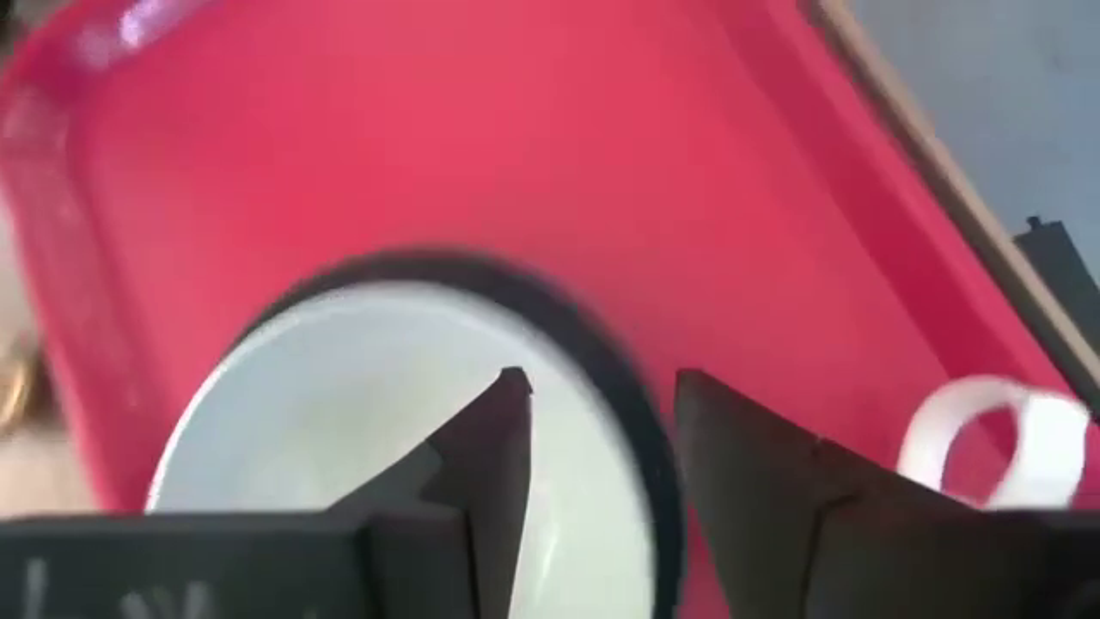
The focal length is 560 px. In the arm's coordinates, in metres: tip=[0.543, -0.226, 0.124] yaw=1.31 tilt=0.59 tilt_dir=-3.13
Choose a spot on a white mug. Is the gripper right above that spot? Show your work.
White mug: at (1037, 487)
Spot straight below the gripper: (611, 408)
Offset right in the image ≈ 0.097 m
Offset up in the image ≈ -0.019 m
Image right, in the arm's axes = (cos(yaw), sin(yaw)) = (cos(1.31), sin(1.31)) = (0.258, 0.966)
Image up, in the arm's axes = (-sin(yaw), cos(yaw)) = (-0.966, 0.258)
Move = offset right * image right + offset up * image up = 0.097 * (0.258, 0.966) + (-0.019) * (-0.966, 0.258) = (0.043, 0.089) m
New position = tip + move = (0.543, -0.226) + (0.043, 0.089) = (0.586, -0.137) m
Distance to move = sqrt(0.043^2 + 0.089^2) = 0.099 m
Lined up (within 0.02 m)? 0.099 >= 0.02, so no
